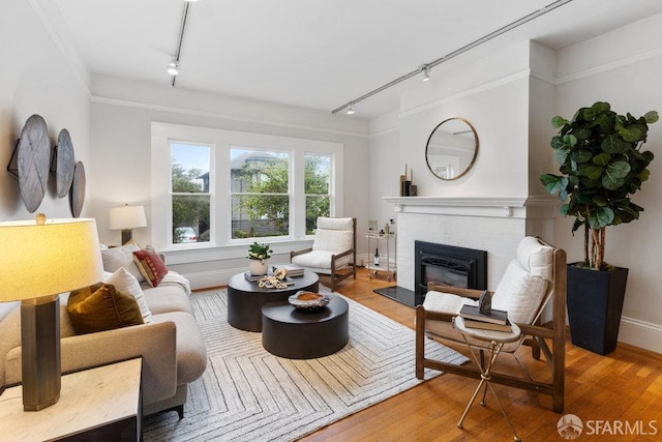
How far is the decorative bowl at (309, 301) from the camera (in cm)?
275.8
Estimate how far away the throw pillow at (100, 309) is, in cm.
163.9
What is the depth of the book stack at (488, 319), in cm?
177.6
